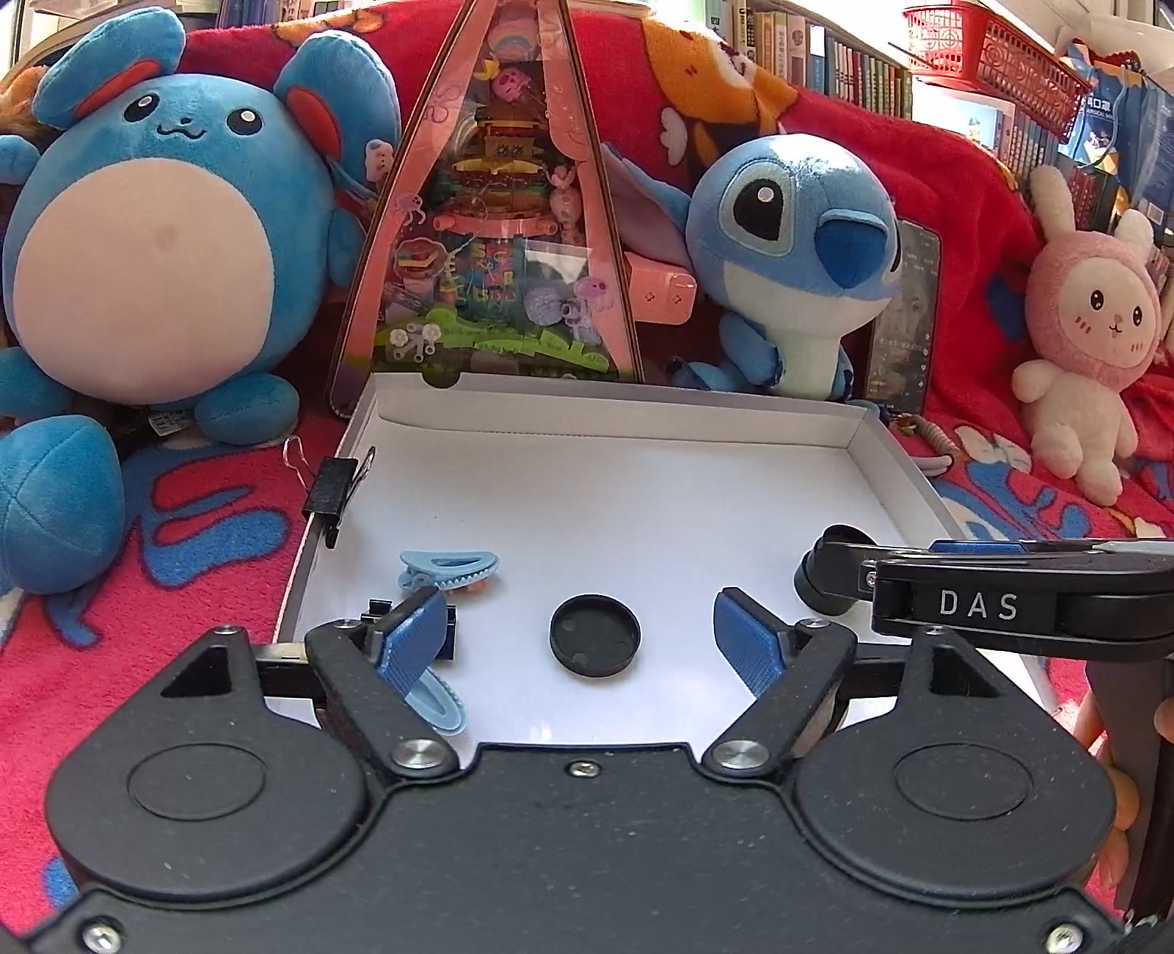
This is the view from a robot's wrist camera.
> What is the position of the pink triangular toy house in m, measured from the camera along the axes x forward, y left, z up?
(0.253, 0.042, 0.121)
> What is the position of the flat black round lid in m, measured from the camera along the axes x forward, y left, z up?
(0.197, -0.005, -0.065)
